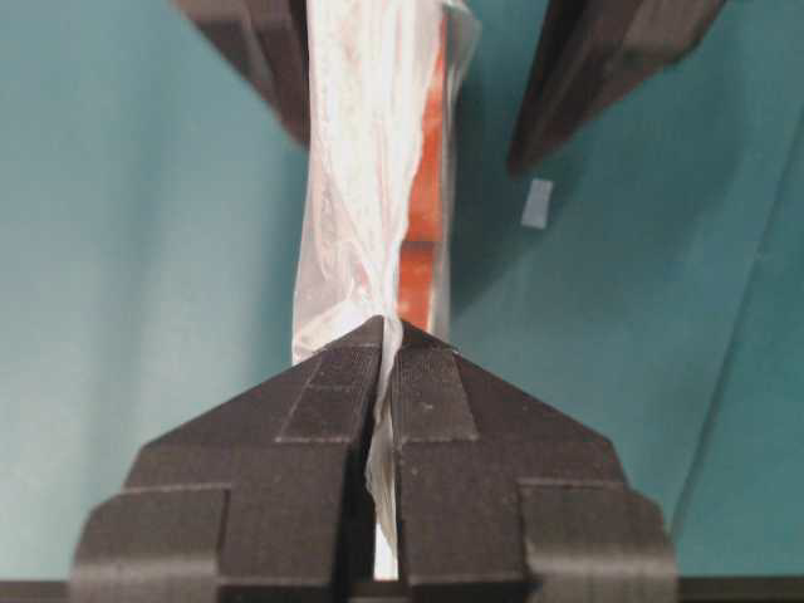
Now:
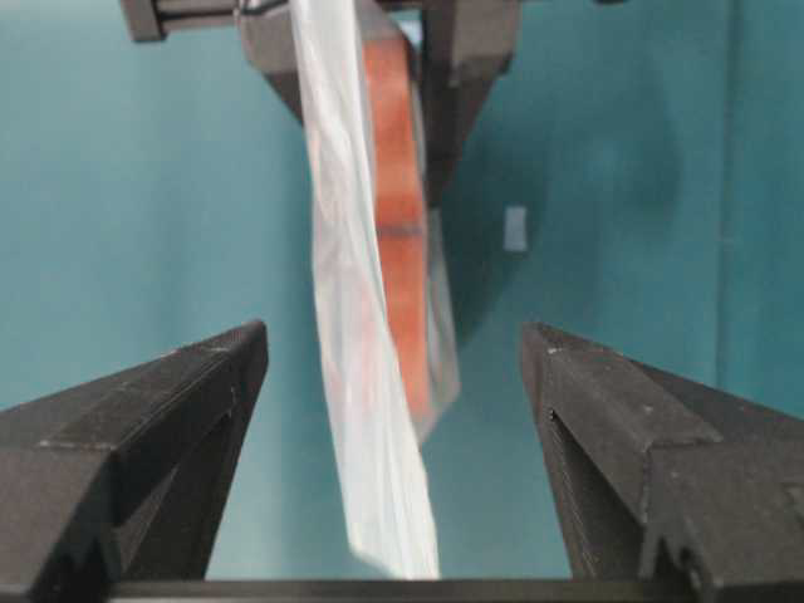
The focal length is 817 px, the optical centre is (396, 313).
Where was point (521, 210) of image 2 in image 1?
[548, 185]
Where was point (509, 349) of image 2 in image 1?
[503, 327]
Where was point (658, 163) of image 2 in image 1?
[712, 160]
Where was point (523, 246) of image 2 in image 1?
[541, 222]
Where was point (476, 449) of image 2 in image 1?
hidden
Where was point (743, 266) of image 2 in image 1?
[770, 287]
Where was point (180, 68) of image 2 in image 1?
out of view
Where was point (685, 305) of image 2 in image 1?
[698, 316]
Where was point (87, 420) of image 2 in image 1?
on the gripper
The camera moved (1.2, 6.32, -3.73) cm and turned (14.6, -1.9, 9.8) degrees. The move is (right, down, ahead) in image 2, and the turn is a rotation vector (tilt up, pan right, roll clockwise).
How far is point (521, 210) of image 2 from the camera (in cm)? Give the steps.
In image 1: (548, 185)
Lens distortion: small
Corrected for the turn = (548, 185) rotated by (-14.6, 1.9, -9.8) degrees = (568, 367)
Shift in y = 367 - 210 = 157 px
Pixels from centre = 367 - 313 = 54 px
Depth = (focal length × move down - pixels from centre × move ahead) / shift = (817 × 6.32 - 54 × (-3.73)) / 157 = (5163.44 - (-201.42)) / 157 = 5364.86 / 157 = 34.2 cm
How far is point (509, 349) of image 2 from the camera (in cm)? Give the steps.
In image 1: (503, 327)
Lens distortion: small
Corrected for the turn = (503, 327) rotated by (-14.6, 1.9, -9.8) degrees = (554, 518)
Shift in y = 518 - 349 = 169 px
Pixels from centre = 518 - 313 = 205 px
Depth = (focal length × move down - pixels from centre × move ahead) / shift = (817 × 6.32 - 205 × (-3.73)) / 169 = (5163.44 - (-764.65)) / 169 = 5928.09 / 169 = 35.1 cm
